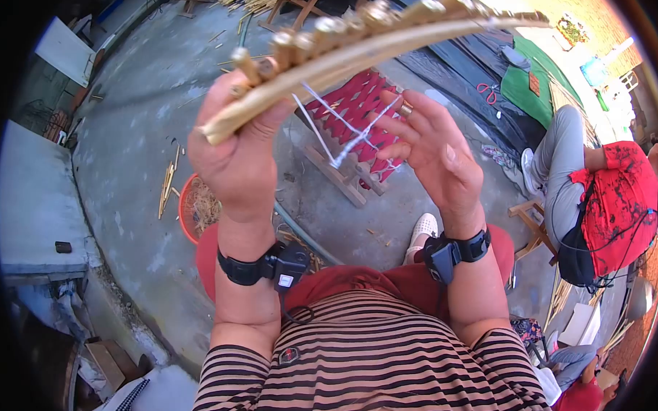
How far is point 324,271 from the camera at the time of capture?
437 mm

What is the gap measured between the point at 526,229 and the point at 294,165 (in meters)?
1.104

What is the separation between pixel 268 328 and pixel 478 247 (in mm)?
297

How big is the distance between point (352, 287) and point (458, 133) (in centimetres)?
35.2

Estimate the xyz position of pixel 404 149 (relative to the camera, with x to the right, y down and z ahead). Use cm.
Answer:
(8.7, -6.5, 24.1)

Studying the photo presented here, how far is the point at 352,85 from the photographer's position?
0.488 meters

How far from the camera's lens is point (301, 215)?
0.750m

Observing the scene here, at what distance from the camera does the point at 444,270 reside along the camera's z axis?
243mm

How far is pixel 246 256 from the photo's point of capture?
0.203 meters

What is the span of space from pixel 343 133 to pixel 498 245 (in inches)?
15.26

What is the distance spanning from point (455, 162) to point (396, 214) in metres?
0.608

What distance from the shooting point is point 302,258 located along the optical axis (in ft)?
0.722

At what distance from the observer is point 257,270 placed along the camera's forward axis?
0.222m

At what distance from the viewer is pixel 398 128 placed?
22.2 cm

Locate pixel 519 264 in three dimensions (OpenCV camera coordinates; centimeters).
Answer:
(92.0, 28.7, 75.4)

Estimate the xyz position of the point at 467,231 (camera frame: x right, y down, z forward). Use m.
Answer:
(0.165, 0.031, 0.229)

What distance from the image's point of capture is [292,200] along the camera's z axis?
0.756 metres

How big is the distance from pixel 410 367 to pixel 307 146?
0.720m
